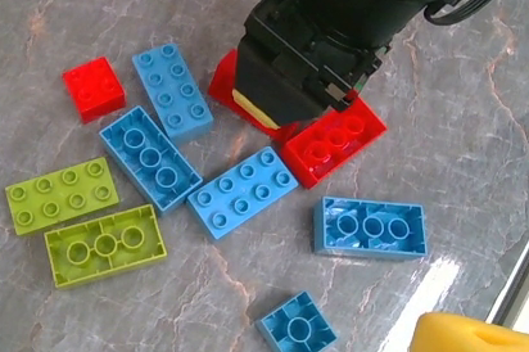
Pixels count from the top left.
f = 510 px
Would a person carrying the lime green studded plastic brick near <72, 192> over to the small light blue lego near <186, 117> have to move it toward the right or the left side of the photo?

Right.

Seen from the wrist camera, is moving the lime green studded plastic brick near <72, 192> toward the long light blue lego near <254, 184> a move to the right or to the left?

Right.

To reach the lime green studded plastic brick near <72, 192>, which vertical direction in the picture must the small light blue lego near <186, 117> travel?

Down.

